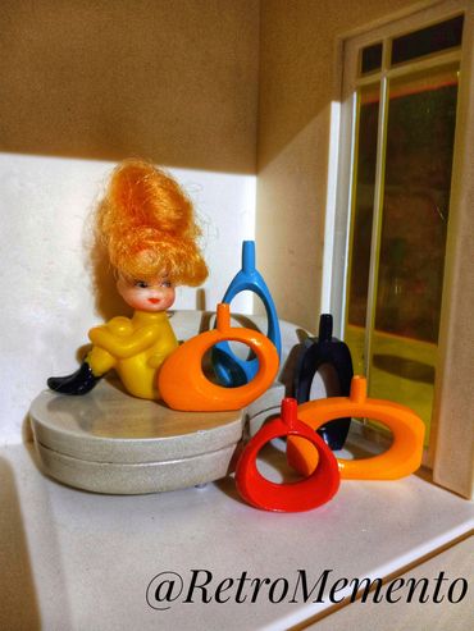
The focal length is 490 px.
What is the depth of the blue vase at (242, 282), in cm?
20.7
